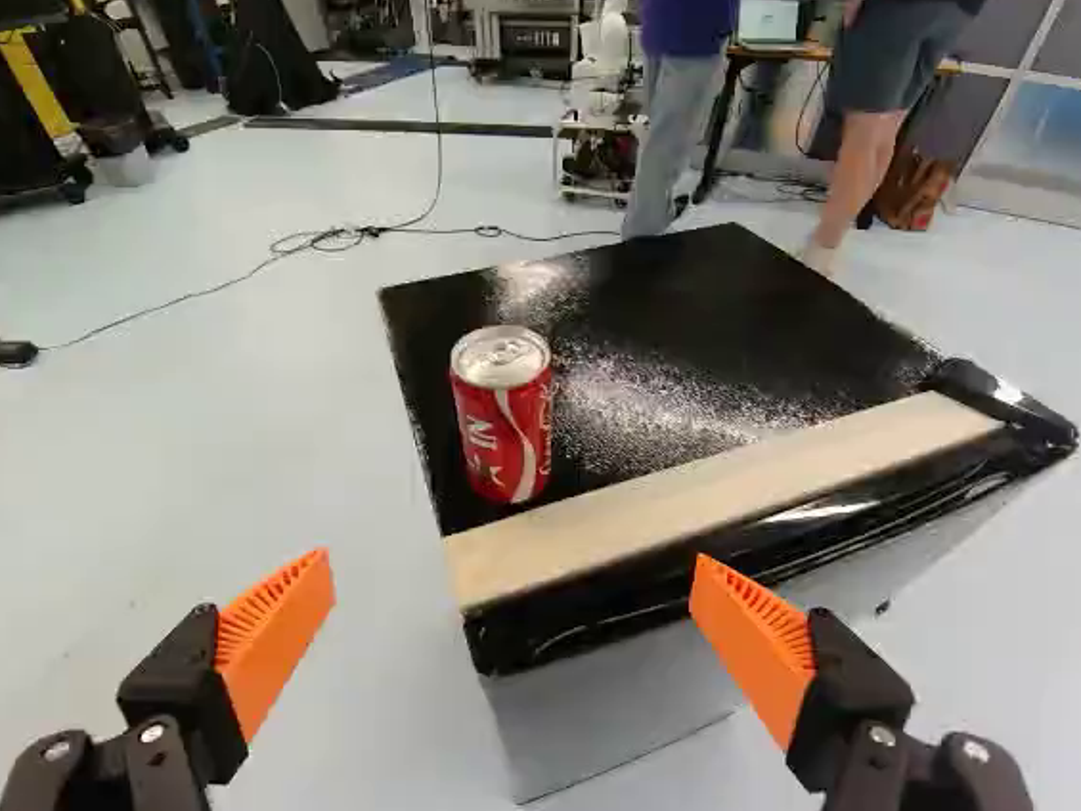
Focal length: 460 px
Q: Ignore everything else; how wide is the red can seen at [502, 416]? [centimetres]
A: 5.5 centimetres
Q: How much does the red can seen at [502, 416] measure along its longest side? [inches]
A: 4.5 inches
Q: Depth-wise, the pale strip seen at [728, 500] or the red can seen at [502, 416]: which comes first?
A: the red can
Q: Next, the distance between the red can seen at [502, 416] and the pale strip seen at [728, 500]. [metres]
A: 0.164 metres
